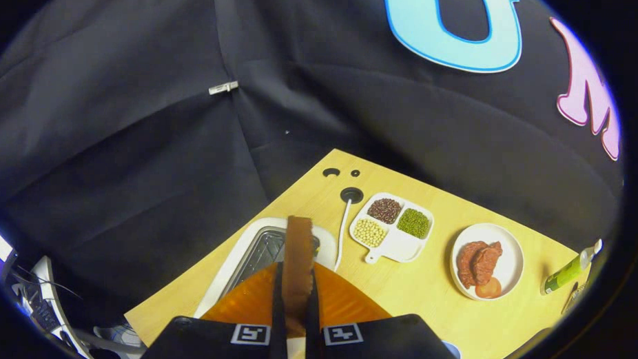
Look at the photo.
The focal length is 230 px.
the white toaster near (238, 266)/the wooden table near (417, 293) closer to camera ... white toaster
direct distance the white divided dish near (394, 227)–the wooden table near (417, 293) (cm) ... 16
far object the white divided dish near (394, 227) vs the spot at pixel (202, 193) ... spot at pixel (202, 193)
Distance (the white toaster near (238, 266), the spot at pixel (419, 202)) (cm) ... 42
